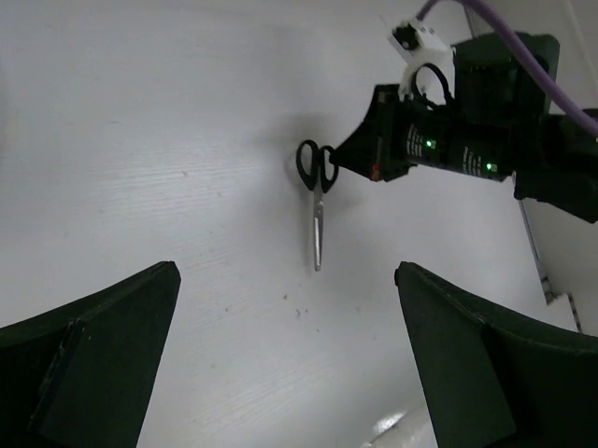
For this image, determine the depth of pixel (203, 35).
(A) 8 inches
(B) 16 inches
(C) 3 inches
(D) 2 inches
(B)
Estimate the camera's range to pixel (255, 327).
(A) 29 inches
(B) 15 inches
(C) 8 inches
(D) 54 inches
(B)
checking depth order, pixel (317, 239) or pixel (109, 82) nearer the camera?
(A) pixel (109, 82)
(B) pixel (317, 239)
(A)
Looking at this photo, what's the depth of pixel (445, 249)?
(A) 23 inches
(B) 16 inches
(A)
